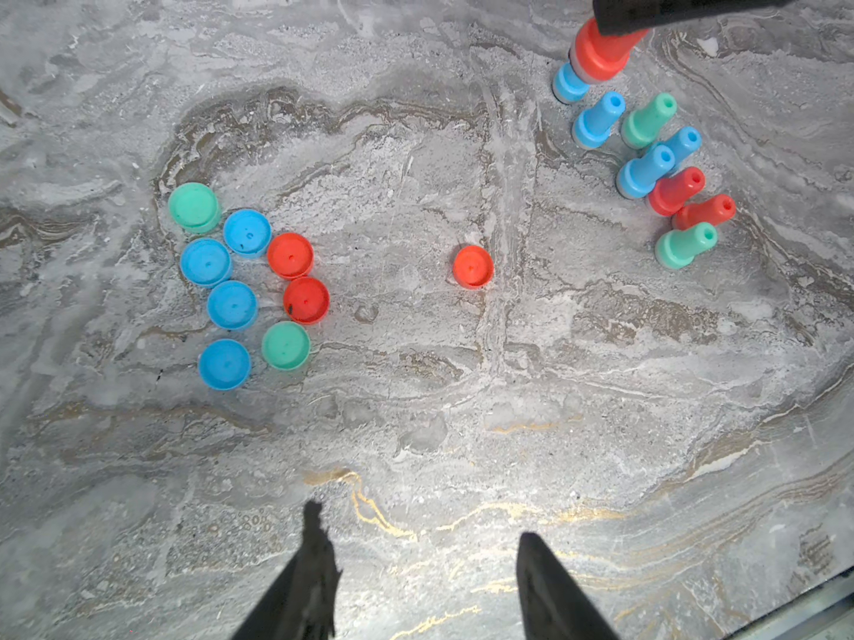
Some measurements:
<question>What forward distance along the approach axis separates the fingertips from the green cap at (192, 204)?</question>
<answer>173 millimetres</answer>
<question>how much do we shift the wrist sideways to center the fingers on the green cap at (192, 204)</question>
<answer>134 millimetres left</answer>
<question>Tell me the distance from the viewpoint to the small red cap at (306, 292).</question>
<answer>234 millimetres</answer>
